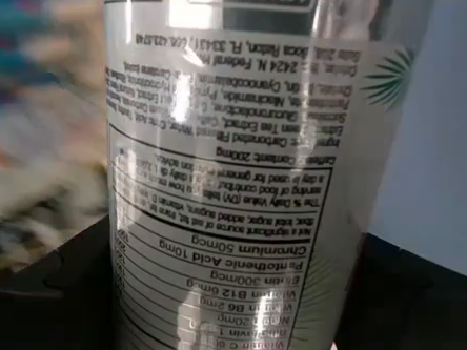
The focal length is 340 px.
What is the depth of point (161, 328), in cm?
6.8
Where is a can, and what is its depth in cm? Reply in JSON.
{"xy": [260, 59], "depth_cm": 4.9}
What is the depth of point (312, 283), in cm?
6.3
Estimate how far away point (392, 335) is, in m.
0.065
